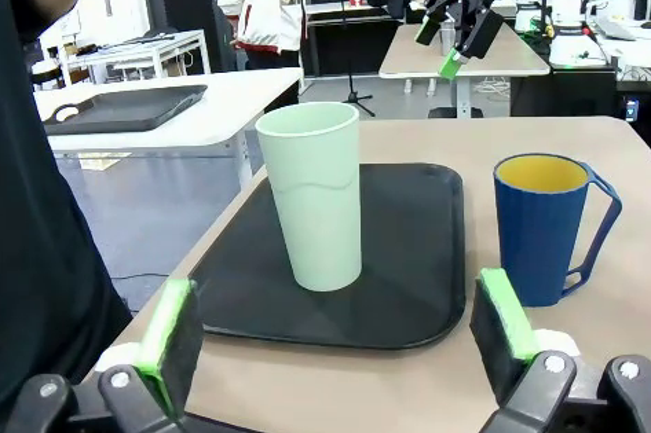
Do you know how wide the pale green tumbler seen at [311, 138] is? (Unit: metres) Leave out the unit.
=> 0.072
